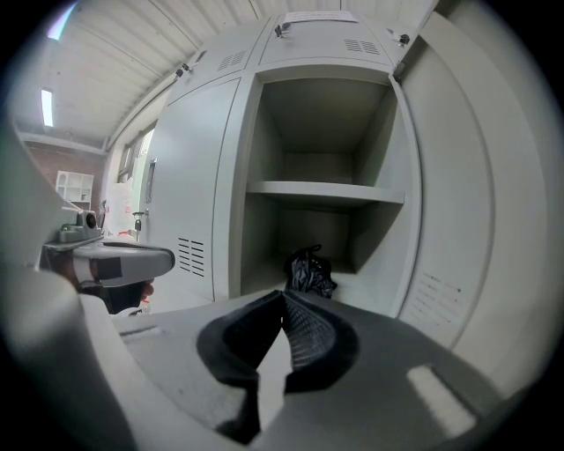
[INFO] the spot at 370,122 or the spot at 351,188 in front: The spot at 351,188.
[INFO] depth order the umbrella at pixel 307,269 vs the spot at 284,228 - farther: The spot at 284,228.
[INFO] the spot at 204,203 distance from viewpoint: 19.1cm.
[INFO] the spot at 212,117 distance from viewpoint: 18.4cm.
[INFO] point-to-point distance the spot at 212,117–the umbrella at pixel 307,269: 31.3cm.
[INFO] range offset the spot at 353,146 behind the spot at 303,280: 23.4cm.
